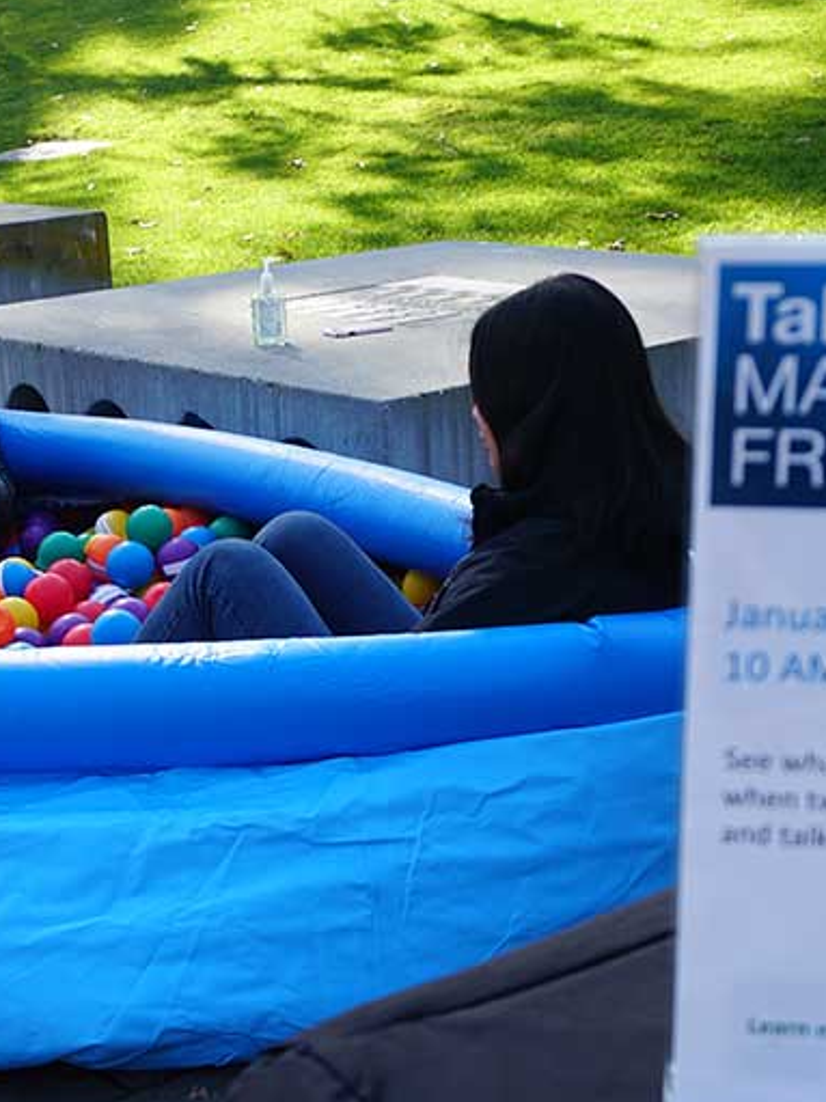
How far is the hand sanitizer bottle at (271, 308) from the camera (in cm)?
682.0
